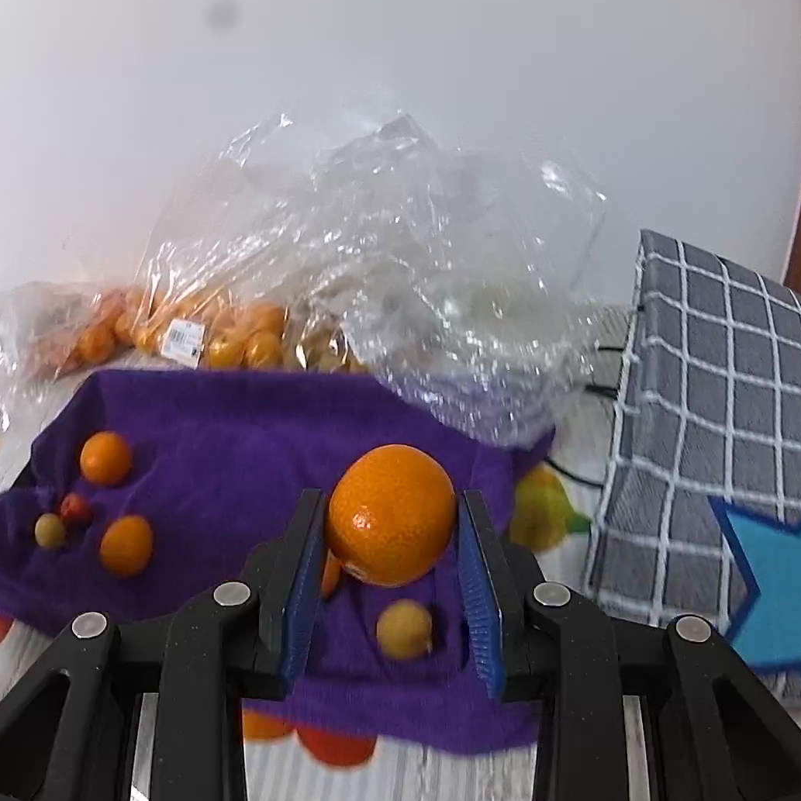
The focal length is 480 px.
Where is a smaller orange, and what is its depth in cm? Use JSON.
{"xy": [392, 526], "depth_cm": 10.4}
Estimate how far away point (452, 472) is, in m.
0.285
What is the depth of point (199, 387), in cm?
34.2
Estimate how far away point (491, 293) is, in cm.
30.4
